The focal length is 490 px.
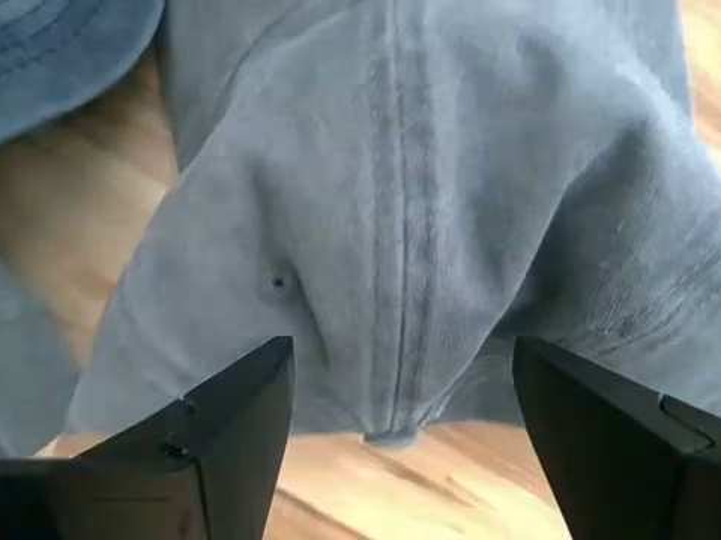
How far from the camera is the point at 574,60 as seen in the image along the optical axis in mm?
90

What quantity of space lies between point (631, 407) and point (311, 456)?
0.154 meters

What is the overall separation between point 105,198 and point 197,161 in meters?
0.098

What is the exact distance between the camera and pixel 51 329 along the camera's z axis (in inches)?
7.57

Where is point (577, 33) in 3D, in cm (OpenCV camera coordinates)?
(4.2, -4.6, 9.3)

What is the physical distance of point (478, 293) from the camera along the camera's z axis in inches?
3.89

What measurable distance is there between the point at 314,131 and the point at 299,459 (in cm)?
14.9

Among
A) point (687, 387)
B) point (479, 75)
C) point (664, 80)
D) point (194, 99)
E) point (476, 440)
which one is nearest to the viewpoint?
point (479, 75)

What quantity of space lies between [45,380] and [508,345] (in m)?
0.158

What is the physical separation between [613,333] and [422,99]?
0.065 metres

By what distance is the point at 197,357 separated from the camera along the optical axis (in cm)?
11.2

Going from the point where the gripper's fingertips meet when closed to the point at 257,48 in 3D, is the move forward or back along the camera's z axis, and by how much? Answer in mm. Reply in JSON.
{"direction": "forward", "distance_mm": 36}

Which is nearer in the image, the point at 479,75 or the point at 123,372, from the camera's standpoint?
the point at 479,75

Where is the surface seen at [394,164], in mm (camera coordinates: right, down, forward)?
(6, -20, 92)

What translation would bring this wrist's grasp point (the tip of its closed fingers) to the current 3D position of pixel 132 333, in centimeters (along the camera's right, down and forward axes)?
(-6.5, -0.4, 0.5)

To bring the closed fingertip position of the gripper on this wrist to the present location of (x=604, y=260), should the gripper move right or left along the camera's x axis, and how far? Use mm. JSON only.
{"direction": "right", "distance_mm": 39}

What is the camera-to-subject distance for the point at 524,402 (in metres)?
0.099

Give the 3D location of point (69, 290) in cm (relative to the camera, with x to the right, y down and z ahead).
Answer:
(-11.7, 0.8, 19.5)

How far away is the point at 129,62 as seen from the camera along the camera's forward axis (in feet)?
0.498

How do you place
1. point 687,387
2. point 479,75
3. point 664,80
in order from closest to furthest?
point 479,75, point 687,387, point 664,80

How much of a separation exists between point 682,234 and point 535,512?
14.1 centimetres

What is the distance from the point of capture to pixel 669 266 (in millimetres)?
99

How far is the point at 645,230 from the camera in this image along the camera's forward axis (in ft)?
0.316

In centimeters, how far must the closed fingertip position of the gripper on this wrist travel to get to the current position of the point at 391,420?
1.7

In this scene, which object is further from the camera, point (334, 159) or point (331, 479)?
point (331, 479)

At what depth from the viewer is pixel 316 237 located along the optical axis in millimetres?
98
